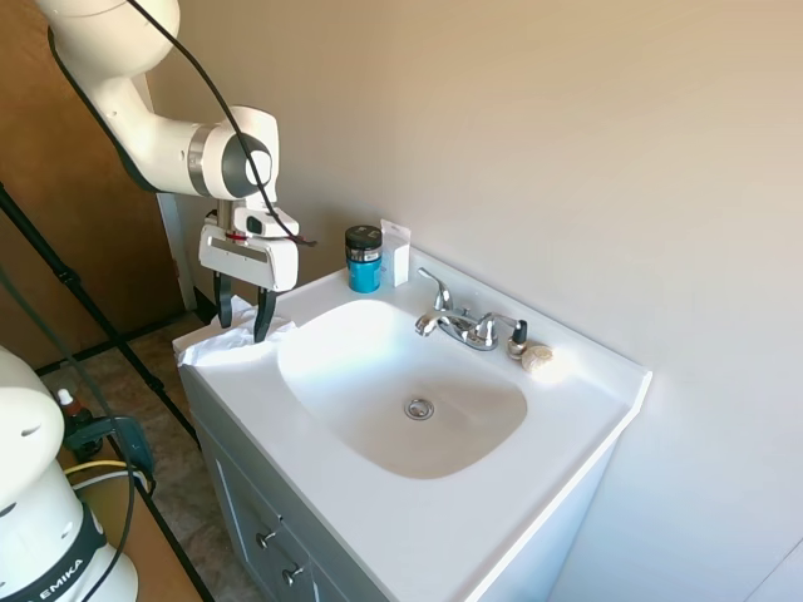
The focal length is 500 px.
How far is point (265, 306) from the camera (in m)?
0.77
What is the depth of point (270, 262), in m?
0.73
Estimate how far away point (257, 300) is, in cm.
77.0
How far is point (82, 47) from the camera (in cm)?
43.9
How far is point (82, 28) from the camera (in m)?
0.42
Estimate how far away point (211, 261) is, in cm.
81.3
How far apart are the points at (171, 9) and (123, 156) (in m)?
0.24
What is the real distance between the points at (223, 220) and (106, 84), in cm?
25.4
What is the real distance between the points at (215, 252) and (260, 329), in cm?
14.8
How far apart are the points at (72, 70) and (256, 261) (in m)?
0.32
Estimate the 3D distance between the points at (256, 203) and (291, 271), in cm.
11.1
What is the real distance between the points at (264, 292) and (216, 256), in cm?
11.7
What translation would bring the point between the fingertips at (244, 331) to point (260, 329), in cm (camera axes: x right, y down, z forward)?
3.8, -0.6, -3.9
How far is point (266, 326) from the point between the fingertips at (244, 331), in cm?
5.5
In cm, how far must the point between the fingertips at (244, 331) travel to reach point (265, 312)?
7.3
